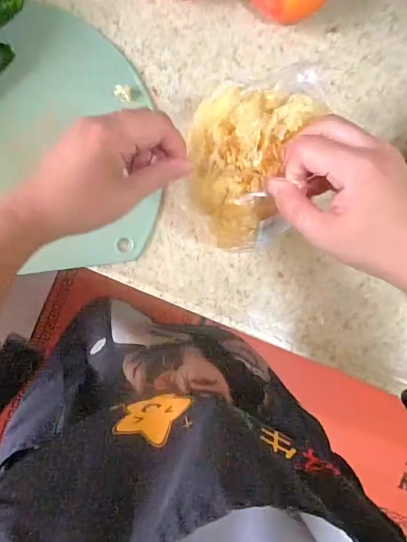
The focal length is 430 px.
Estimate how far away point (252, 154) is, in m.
0.314
